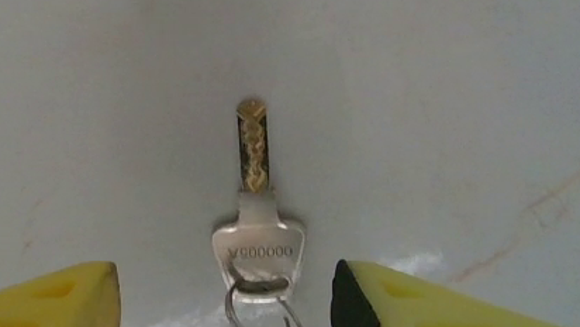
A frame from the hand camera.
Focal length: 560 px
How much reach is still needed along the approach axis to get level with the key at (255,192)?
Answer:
0.044 m.
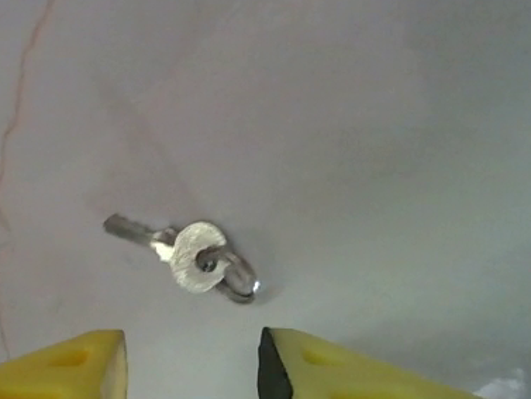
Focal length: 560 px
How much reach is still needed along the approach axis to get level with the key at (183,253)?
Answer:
0.038 m.
